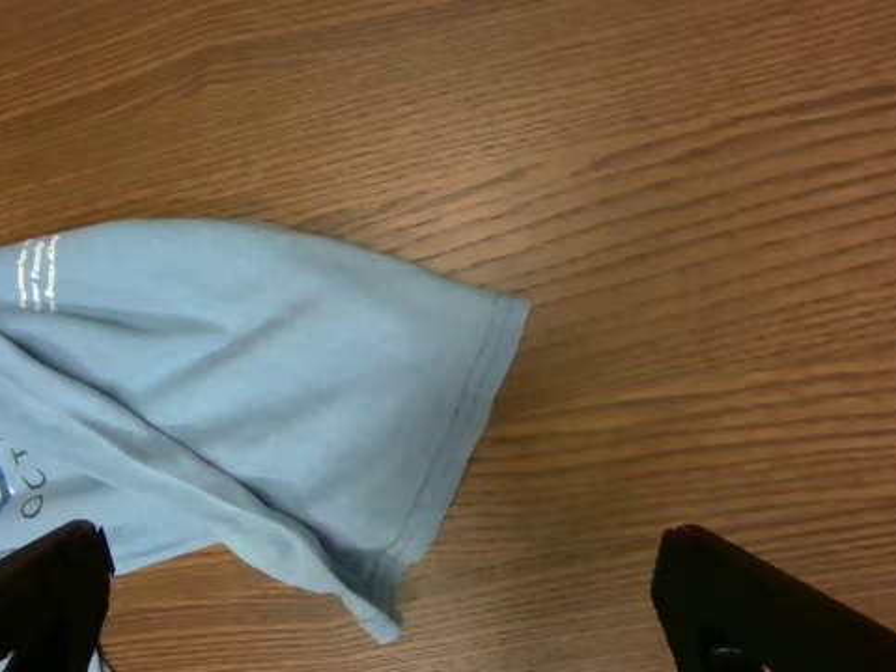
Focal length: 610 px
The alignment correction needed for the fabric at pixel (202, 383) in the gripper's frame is 9.8 centimetres to the left and 8.9 centimetres down.
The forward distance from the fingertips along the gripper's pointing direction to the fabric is 21.4 centimetres.
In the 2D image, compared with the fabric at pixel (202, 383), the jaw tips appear lower.
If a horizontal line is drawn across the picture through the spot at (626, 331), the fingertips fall below it.
